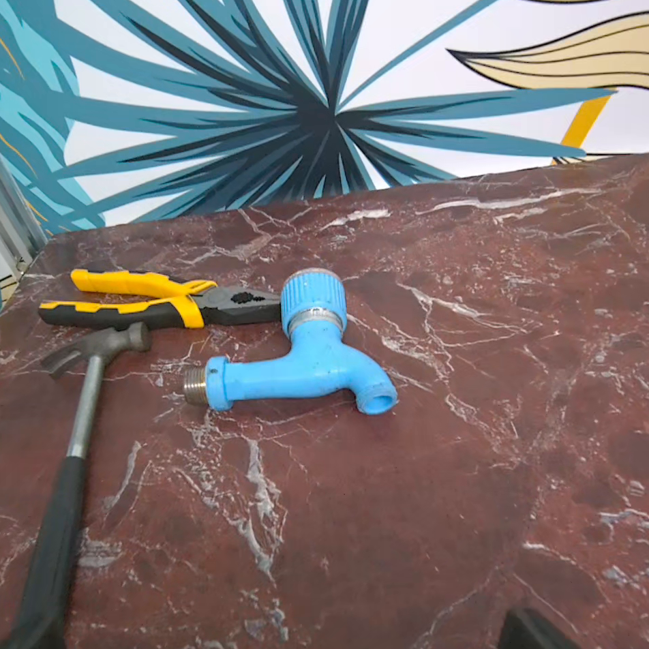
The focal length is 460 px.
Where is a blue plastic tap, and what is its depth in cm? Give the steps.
Location: (324, 367)
Edge pixels: (290, 397), (293, 275)
Span in pixels = sqrt((293 - 290)^2 + (397 - 275)^2) = 122 px
Actual span: about 6.7 cm
Distance = focal length * actual span / span in pixels = 460 * 6.7 / 122 = 25.3 cm
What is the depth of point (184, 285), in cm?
31.2
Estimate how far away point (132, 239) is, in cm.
40.1
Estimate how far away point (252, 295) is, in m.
0.295
